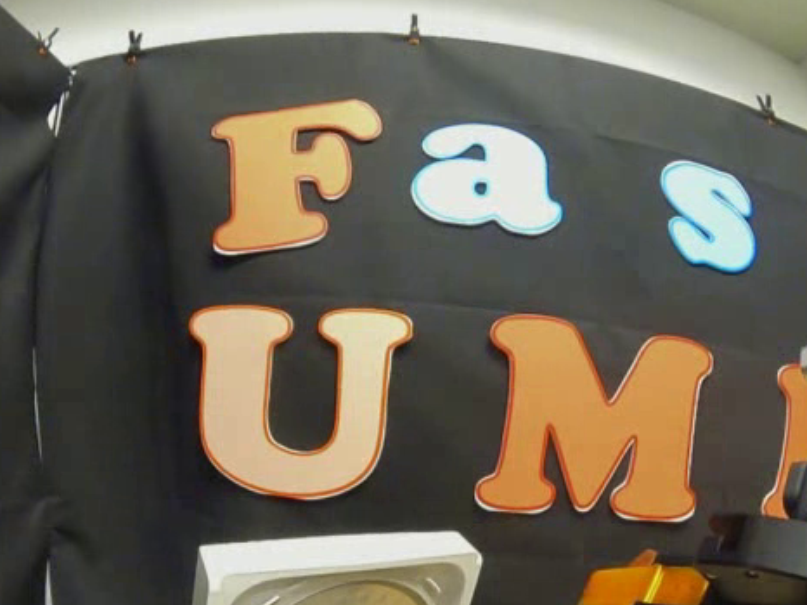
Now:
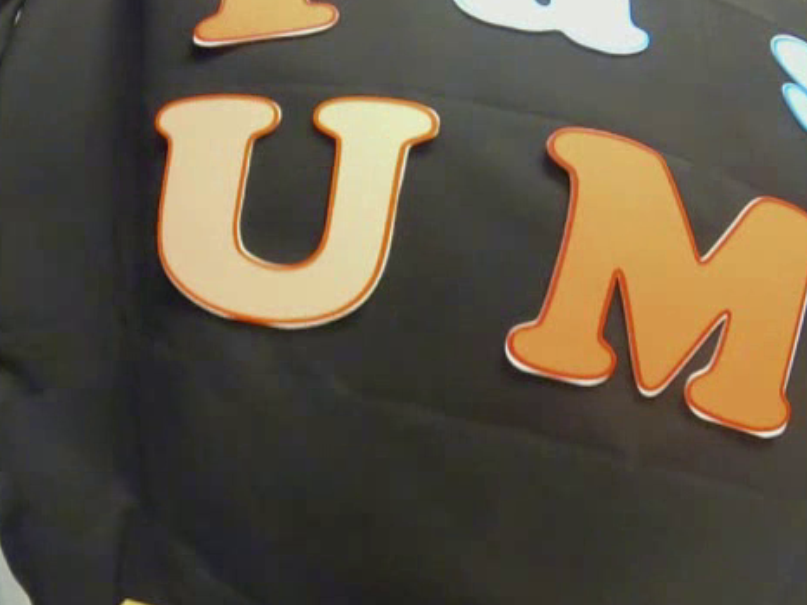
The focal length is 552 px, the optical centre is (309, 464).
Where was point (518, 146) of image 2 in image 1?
[470, 336]
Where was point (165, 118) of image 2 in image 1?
[197, 324]
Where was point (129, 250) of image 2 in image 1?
[168, 436]
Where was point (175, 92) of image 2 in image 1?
[203, 298]
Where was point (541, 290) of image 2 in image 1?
[495, 449]
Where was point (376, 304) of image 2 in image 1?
[377, 475]
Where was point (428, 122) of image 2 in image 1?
[404, 326]
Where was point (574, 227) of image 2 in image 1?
[514, 397]
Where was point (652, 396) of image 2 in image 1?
[586, 511]
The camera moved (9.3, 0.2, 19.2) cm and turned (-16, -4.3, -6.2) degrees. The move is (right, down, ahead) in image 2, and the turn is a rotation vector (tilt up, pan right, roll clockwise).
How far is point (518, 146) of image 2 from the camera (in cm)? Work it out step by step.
Same point in image 1: (470, 336)
Lens distortion: too large to triangulate
Depth ~ 42.5 cm
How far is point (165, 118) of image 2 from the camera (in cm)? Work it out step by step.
Same point in image 1: (197, 324)
Lens distortion: too large to triangulate
Depth ~ 51.8 cm
